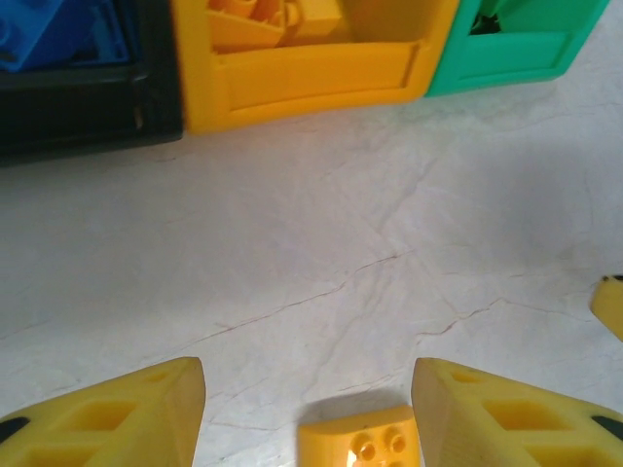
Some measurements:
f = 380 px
The sideways correction needed to align the end effector with the orange bin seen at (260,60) is 1.7 centimetres to the left.
The orange bin sits 13.9 centimetres from the camera.
